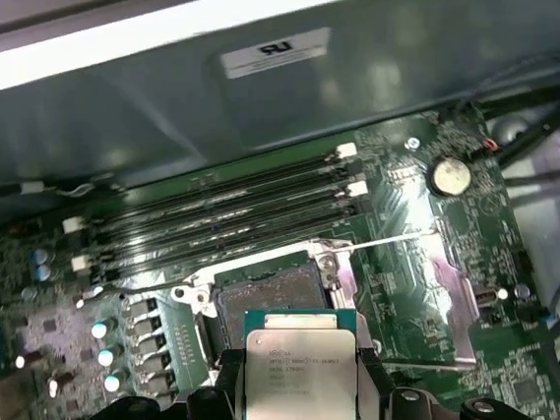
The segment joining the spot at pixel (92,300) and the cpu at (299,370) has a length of 12.8 centimeters.
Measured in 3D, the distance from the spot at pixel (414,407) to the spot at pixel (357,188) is 11.5 centimeters.
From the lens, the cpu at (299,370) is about 15.0 centimeters away.
